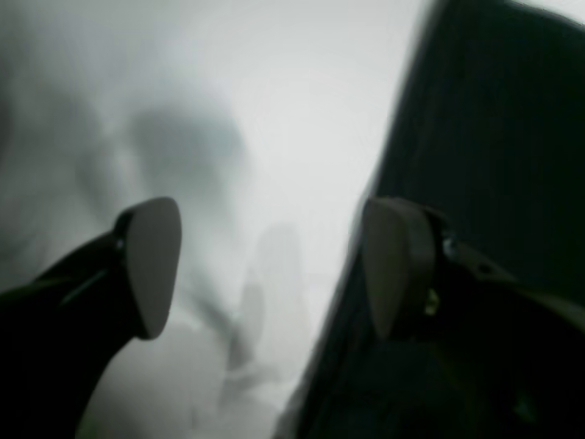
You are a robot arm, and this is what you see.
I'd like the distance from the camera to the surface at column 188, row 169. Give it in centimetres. I'd estimate 19.8 cm.
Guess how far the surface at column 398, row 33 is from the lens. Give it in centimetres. It's roughly 19.5 cm from the lens.
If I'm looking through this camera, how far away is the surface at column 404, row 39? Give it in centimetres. The depth is 19.4 cm.
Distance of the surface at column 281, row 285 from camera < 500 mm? Yes
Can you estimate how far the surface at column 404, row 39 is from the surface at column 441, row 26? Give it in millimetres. 21 mm or so.
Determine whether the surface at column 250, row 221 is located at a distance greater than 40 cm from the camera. No
